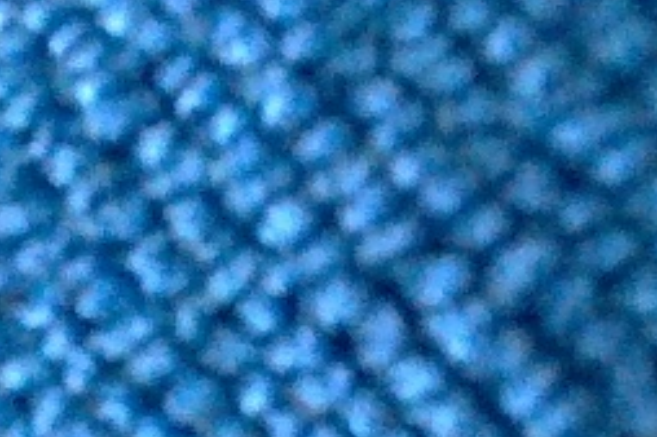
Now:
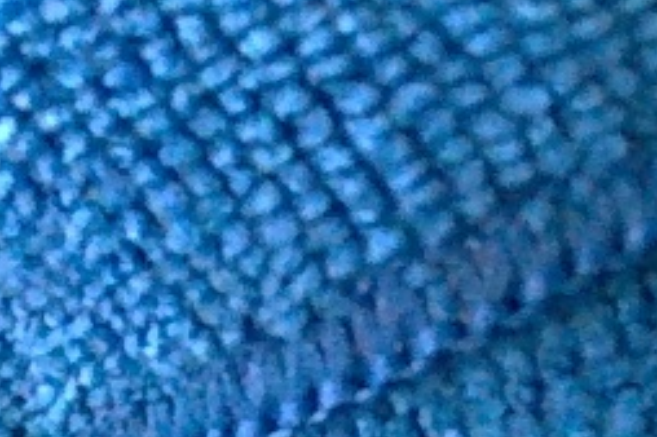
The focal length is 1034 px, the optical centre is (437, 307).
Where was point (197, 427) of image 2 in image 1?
moved
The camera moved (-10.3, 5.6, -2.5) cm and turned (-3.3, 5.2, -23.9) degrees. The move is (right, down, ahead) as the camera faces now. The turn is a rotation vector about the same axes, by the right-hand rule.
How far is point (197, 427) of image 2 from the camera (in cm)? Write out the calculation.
In image 1: it moved, so can't triangulate
Depth by eye ≈ 5.9 cm
